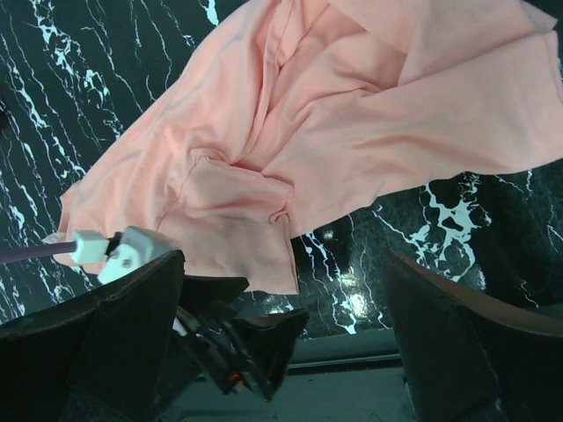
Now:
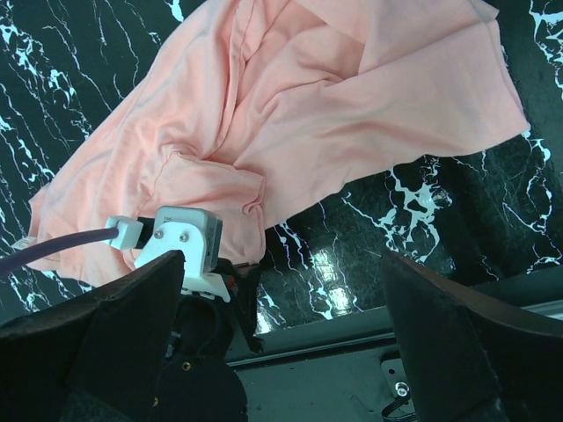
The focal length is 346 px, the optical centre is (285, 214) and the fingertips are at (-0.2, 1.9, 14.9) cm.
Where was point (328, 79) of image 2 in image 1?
[365, 89]
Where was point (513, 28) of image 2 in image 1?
out of view
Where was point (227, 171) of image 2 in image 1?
[255, 179]
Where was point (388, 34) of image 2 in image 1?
[433, 44]
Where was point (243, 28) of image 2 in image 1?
[279, 33]
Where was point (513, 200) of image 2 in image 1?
[560, 224]
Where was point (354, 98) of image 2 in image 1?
[391, 109]
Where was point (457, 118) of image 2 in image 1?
[503, 134]
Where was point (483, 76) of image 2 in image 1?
[535, 91]
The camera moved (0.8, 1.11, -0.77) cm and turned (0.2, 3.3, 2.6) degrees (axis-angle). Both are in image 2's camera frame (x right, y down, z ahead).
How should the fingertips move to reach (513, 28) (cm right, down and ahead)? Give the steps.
Same point in image 1: out of view, so can't triangulate
Depth by eye ≈ 25.0 cm
Right of the camera ≈ 16.8 cm
Down from the camera ≈ -13.7 cm
Offset = (right, down, depth) - fingertips = (16.8, -13.7, 25.0) - (-0.2, 1.9, 14.9) = (17.0, -15.6, 10.1) cm
Between the fingers? no
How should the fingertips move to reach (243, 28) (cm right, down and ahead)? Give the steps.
Same point in image 1: (279, 33)
Lens distortion: small
With the camera's turn undone = (279, 33) rotated by (-0.2, -3.3, -2.6) degrees = (251, 35)
Disparity in x = 251 - 243 = 8 px, too small to triangulate
Depth by eye ≈ 30.9 cm
Right of the camera ≈ -3.8 cm
Down from the camera ≈ -16.8 cm
Offset = (right, down, depth) - fingertips = (-3.8, -16.8, 30.9) - (-0.2, 1.9, 14.9) = (-3.6, -18.7, 16.0) cm
Between the fingers? no
